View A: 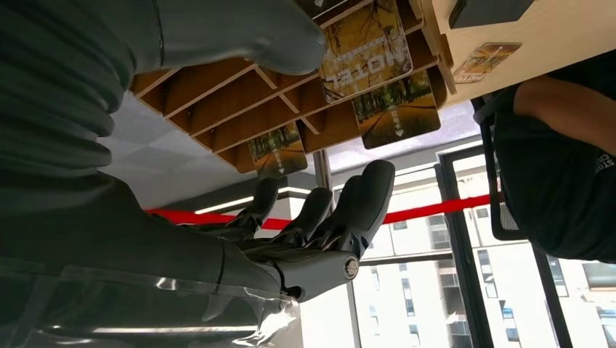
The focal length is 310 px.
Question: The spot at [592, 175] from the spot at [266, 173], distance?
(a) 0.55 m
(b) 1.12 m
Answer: a

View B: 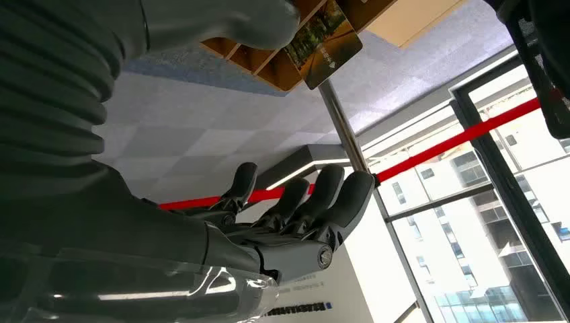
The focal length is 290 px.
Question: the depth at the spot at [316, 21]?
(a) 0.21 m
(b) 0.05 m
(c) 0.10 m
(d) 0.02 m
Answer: a

